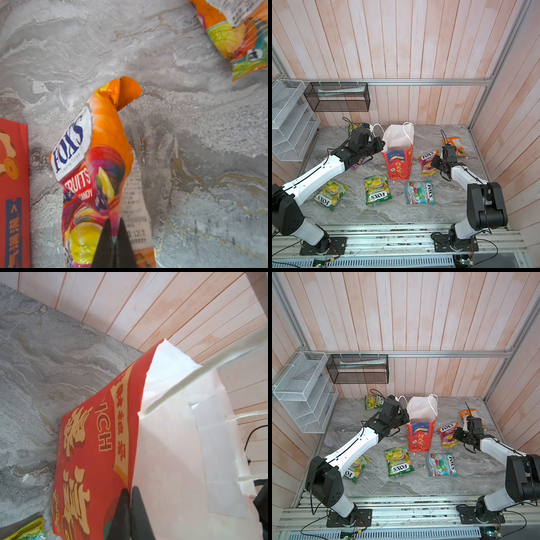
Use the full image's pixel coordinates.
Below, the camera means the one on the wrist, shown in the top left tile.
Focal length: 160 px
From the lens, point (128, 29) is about 20cm away.
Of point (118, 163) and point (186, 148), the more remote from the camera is point (186, 148).
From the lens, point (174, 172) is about 16cm away.
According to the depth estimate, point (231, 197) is 15cm from the camera.
